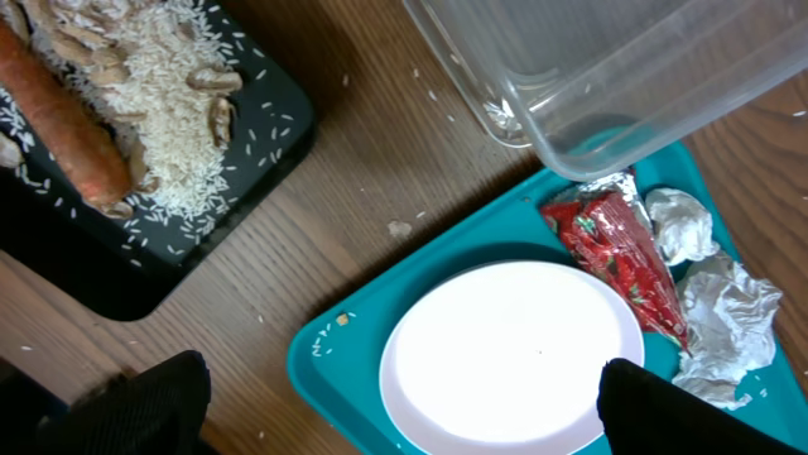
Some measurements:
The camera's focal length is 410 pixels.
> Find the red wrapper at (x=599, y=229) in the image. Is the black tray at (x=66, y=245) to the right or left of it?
Left
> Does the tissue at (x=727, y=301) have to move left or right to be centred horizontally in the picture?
Left
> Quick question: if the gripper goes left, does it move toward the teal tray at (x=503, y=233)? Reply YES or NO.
NO
